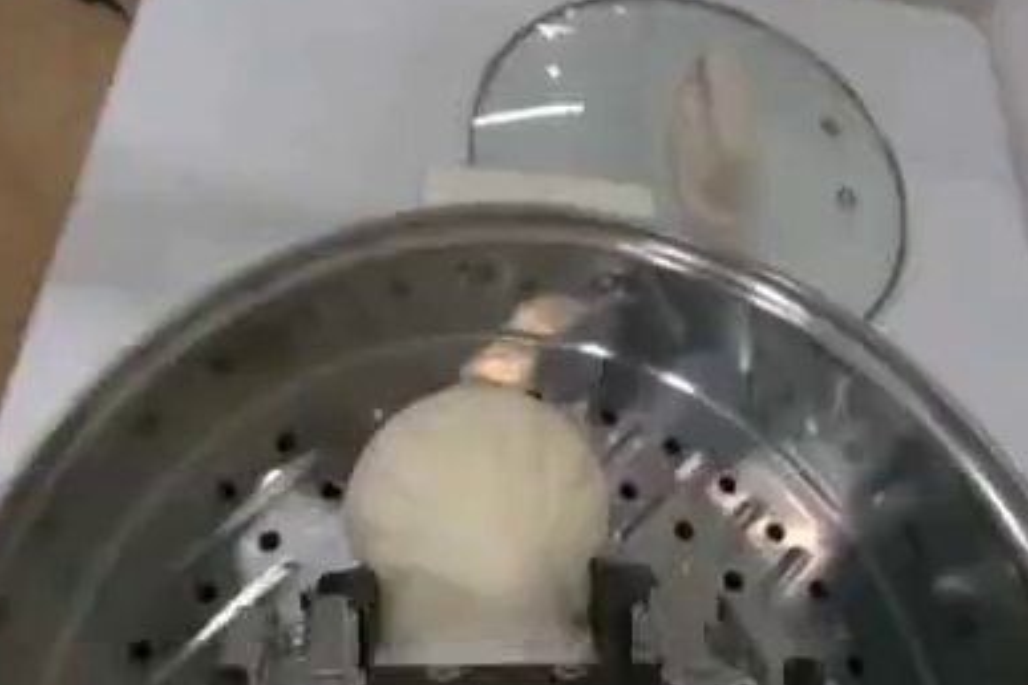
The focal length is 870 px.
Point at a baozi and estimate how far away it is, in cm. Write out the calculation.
Pixel: (471, 519)
Edge pixels: (346, 530), (605, 507)
Span in pixels = √((605 − 346)² + (530 − 507)²) = 260 px
Real span ≈ 5.9 cm
Distance from the camera = focal length × real span ÷ span in pixels = 870 × 5.9 ÷ 260 = 19.7 cm
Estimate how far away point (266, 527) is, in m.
0.277
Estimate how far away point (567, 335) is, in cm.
30.3
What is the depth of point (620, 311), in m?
0.285
